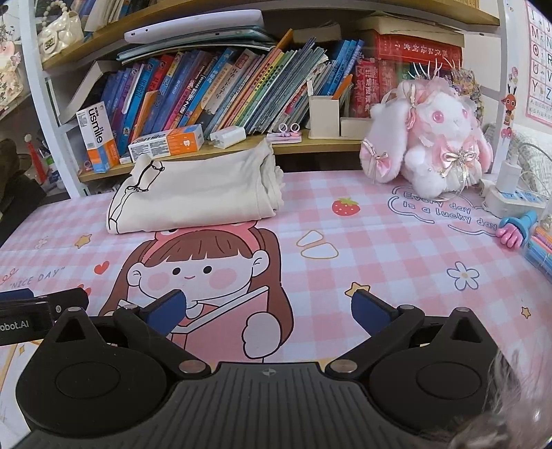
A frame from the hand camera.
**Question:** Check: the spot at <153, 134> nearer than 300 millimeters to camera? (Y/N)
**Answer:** N

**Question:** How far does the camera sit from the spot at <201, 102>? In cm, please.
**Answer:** 43.9 centimeters

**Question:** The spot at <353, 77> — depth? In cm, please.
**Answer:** 38.5 centimeters

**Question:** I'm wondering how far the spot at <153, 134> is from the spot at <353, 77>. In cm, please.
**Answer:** 39.9 centimeters

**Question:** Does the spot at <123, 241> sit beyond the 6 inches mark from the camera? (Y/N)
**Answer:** Y

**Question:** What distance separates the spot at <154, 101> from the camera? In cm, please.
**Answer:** 43.2 centimeters

